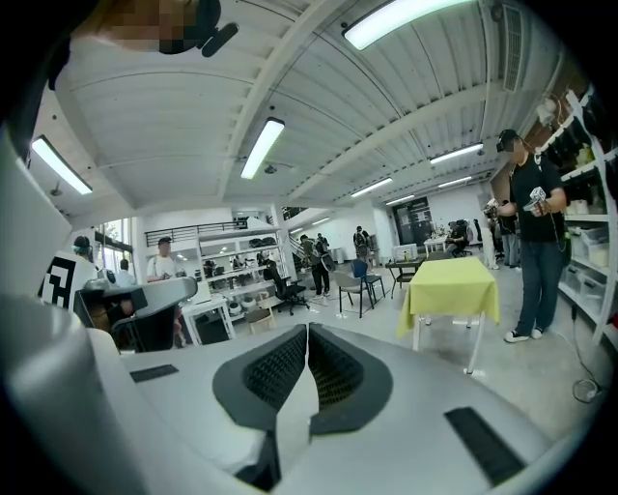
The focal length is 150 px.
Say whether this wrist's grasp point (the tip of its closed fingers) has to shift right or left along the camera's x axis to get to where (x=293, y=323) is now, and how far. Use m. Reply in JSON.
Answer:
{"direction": "left", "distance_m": 0.283}

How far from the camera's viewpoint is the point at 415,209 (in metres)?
4.725

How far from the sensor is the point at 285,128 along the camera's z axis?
65.50 inches

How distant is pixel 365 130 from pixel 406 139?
1020 mm

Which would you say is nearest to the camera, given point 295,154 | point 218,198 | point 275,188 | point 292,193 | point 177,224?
point 295,154

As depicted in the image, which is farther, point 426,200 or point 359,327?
point 426,200

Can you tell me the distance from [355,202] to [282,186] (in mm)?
2999

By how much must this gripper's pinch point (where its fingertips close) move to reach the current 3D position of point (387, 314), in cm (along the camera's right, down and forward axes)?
(118.6, 91.4, 185.1)

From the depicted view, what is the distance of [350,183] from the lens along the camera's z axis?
3.984m

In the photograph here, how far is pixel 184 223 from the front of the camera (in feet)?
18.588

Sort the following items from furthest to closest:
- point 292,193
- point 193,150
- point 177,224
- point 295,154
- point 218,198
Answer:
point 177,224 > point 292,193 > point 218,198 > point 295,154 > point 193,150

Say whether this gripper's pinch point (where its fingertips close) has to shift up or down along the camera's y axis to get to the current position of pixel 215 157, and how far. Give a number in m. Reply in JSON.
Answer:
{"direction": "up", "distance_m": 1.516}

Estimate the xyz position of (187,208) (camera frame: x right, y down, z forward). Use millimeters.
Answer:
(-2692, -938, 2605)

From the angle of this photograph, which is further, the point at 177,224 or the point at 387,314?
the point at 177,224

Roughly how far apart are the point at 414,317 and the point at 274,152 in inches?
112.21

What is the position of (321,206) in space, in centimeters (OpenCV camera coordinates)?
(38.9, -152.9, 489.7)

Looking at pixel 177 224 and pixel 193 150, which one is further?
pixel 177 224

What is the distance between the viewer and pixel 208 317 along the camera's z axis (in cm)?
177.1

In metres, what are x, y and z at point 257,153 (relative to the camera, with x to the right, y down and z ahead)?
(-0.671, -1.248, 1.606)

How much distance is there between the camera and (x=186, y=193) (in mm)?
2457

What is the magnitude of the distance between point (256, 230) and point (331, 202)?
3174mm

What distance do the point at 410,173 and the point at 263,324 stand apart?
550.6cm

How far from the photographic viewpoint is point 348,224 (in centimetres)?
544.9

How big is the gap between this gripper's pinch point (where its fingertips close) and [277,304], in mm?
3428

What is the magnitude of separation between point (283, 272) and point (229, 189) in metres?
2.395

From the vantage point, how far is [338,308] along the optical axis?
8.564 ft

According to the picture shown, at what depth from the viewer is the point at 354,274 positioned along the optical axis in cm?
270.4
